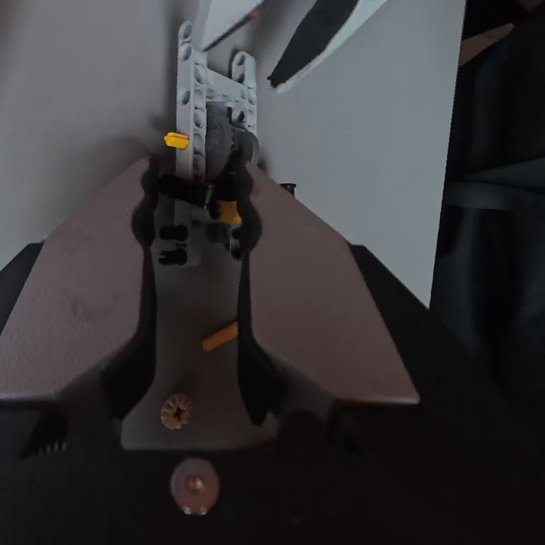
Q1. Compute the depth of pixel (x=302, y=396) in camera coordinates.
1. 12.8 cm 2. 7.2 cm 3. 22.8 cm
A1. 2. 7.2 cm

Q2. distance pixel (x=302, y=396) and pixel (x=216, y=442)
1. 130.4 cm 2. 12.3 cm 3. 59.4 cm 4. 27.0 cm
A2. 2. 12.3 cm

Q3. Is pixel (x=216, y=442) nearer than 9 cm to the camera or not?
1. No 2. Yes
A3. 1. No

